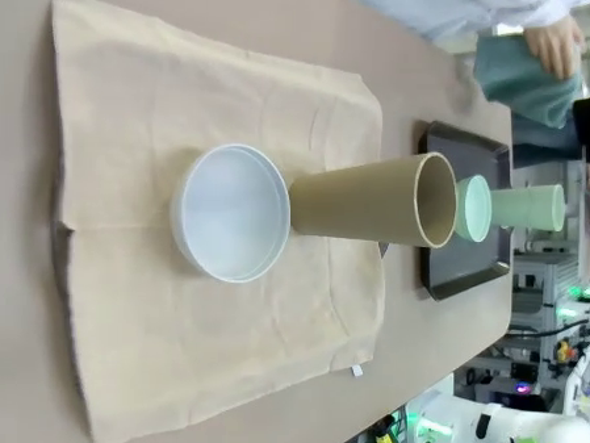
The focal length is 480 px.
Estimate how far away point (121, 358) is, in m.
0.358
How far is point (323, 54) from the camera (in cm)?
57.0
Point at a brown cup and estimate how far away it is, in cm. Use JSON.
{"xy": [398, 201], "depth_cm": 40.2}
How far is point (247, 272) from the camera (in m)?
0.409
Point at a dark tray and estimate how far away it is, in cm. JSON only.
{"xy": [463, 264], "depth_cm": 92.0}
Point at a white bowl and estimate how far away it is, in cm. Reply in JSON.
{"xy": [230, 210], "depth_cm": 42.5}
